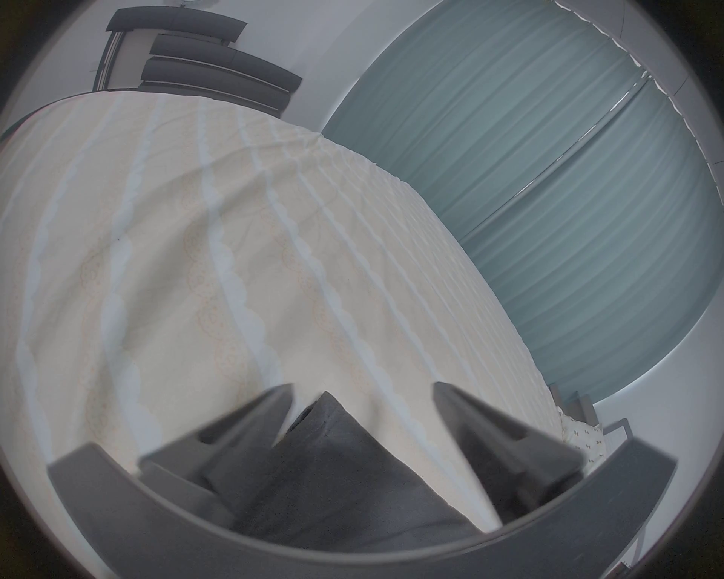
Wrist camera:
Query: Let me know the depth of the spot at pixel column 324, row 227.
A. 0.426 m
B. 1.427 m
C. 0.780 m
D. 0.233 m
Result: D.
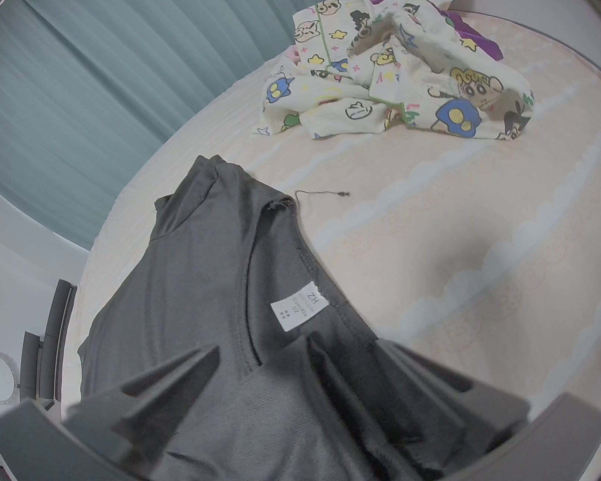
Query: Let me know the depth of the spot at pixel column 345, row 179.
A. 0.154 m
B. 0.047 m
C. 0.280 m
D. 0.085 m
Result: A.
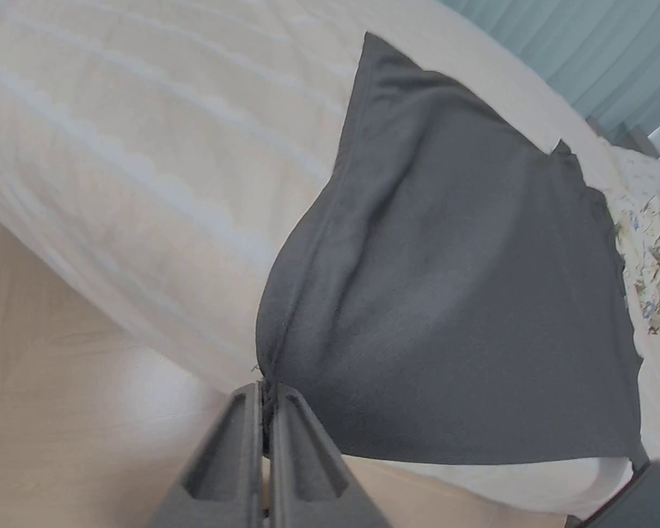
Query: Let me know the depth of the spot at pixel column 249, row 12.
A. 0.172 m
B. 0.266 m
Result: B.
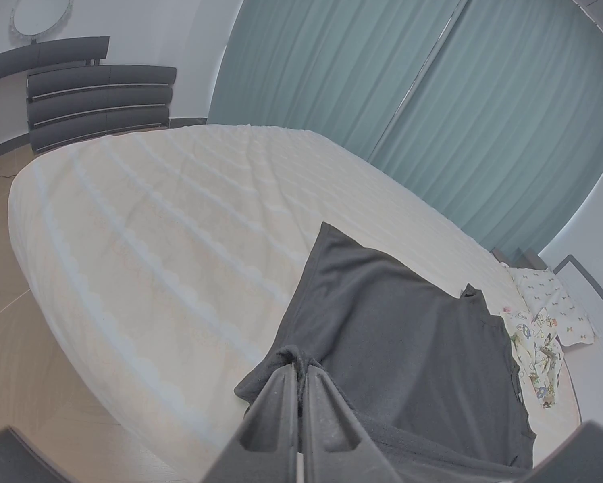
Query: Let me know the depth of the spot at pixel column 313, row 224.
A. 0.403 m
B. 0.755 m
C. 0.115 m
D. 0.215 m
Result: A.
